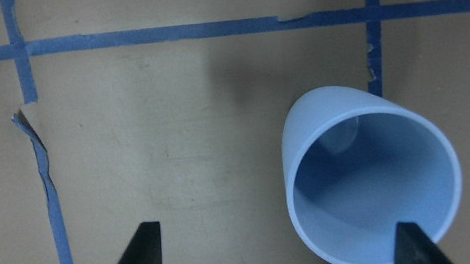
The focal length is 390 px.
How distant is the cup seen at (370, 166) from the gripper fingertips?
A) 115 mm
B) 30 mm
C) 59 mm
A)
